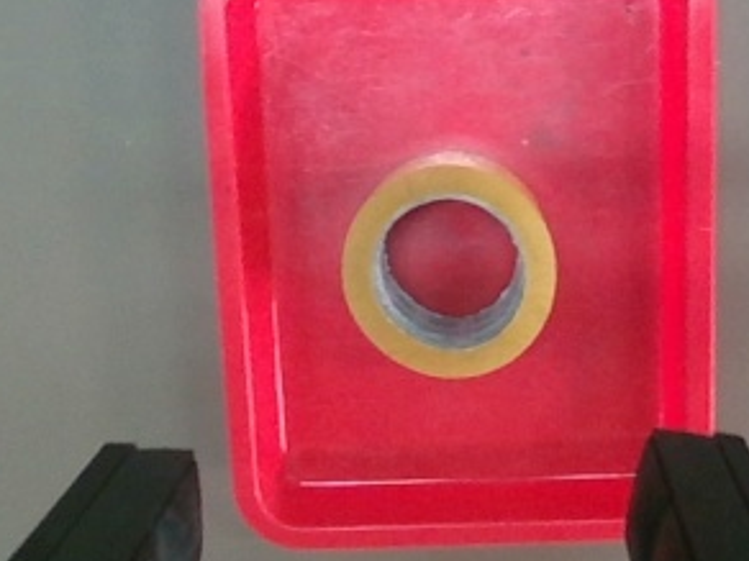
The tape seen at (455, 347) is roughly 11 cm across.
The distance separating the red tray seen at (460, 126) and the tape seen at (455, 347) is roughly 12 cm.
